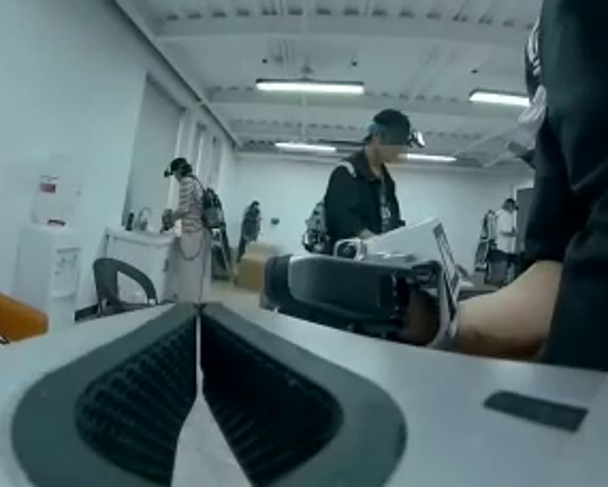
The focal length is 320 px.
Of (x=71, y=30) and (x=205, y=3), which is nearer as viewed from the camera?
(x=71, y=30)

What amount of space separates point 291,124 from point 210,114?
1.220m

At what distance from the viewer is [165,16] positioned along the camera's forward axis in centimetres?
227.7

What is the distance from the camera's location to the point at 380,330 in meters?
0.229

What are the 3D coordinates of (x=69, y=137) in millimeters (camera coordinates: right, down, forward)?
(-1609, -677, 1757)

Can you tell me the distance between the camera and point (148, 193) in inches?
135.07

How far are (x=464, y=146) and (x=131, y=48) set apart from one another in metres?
4.982

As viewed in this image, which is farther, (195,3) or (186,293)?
(186,293)

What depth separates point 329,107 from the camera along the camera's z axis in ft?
13.578

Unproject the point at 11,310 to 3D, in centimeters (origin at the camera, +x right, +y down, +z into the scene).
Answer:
(-118.3, 37.9, 104.3)

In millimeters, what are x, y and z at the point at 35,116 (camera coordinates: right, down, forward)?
(-1610, -708, 1397)

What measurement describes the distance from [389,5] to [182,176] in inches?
92.83

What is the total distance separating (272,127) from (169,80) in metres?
1.790

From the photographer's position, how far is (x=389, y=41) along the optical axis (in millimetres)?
2825

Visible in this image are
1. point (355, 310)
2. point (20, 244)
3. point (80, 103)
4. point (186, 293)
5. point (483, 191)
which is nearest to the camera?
point (355, 310)

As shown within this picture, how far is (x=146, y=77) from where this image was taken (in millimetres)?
2660

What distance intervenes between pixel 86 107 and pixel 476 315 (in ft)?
8.416

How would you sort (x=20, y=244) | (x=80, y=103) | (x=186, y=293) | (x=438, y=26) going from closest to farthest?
1. (x=20, y=244)
2. (x=80, y=103)
3. (x=438, y=26)
4. (x=186, y=293)

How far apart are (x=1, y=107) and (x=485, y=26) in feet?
12.171

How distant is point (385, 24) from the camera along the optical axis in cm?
238.7

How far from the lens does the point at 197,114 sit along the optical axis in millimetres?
4015

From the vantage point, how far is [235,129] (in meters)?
4.564
